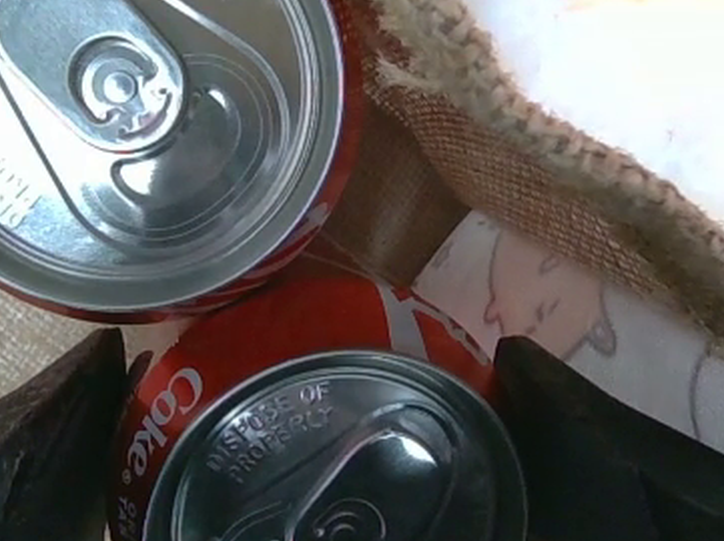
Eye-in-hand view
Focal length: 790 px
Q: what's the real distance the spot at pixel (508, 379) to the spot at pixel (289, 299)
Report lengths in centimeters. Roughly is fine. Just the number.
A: 4
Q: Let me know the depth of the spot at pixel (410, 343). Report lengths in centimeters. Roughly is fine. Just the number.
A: 11
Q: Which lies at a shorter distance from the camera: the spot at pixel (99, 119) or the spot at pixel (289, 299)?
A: spot at pixel (99, 119)
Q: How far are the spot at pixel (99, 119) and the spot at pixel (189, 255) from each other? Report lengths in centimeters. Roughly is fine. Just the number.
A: 2
